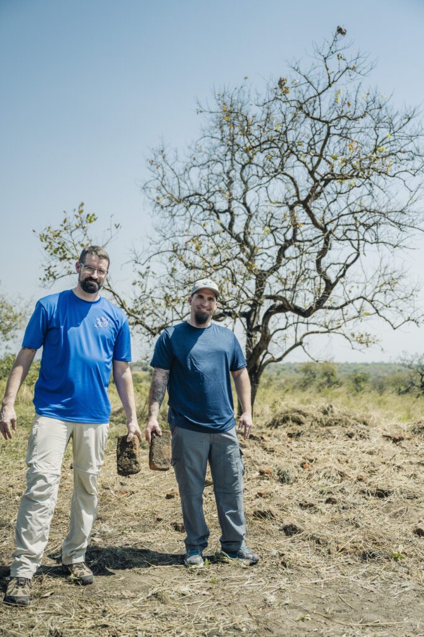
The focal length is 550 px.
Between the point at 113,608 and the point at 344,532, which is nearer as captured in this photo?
the point at 113,608

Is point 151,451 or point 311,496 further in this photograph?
point 311,496

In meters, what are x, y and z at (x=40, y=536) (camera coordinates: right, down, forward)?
(-1.10, 1.40, 3.55)

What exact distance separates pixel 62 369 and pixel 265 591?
80.7 inches

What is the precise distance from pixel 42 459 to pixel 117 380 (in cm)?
79

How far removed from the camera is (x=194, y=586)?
3.79 m

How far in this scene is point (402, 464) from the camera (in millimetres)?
6953

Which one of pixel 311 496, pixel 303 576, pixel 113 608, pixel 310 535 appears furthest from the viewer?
pixel 311 496

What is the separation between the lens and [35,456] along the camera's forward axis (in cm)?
357

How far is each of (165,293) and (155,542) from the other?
6.22 metres

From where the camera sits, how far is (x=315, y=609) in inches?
141

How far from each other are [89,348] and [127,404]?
54 cm

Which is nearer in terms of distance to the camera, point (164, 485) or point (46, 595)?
point (46, 595)

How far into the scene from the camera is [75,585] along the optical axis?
12.2ft

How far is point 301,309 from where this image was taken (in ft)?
35.4

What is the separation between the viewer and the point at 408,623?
348 cm

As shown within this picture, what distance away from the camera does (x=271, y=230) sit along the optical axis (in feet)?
35.5

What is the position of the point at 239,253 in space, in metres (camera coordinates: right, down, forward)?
(0.52, -1.23, 10.42)

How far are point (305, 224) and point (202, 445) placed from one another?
7.37m

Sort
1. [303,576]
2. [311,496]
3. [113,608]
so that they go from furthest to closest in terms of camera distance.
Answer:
1. [311,496]
2. [303,576]
3. [113,608]

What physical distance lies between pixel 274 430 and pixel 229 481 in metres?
4.45

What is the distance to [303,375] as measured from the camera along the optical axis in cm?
2755

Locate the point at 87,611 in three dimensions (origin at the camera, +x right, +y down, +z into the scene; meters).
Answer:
(-0.75, 1.78, 3.34)
